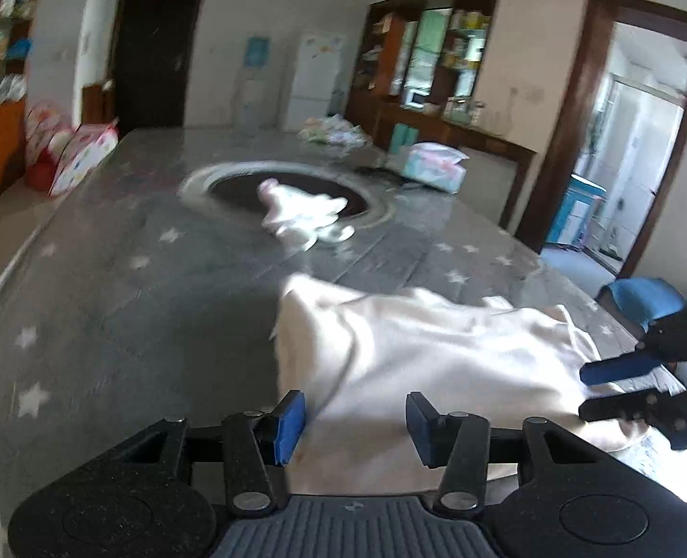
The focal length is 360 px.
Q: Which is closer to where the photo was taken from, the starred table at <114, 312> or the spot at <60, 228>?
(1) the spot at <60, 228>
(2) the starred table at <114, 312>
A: 2
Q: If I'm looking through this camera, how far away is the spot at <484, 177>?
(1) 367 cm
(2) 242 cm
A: 2
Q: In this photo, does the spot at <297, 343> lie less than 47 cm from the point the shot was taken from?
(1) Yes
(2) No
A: 1
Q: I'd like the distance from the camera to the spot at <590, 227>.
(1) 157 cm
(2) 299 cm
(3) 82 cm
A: 2
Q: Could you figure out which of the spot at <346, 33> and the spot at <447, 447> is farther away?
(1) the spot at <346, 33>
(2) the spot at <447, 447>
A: 1
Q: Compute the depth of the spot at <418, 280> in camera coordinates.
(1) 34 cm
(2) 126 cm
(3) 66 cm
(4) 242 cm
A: 1
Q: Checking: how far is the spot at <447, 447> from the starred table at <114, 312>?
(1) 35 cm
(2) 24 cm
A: 2
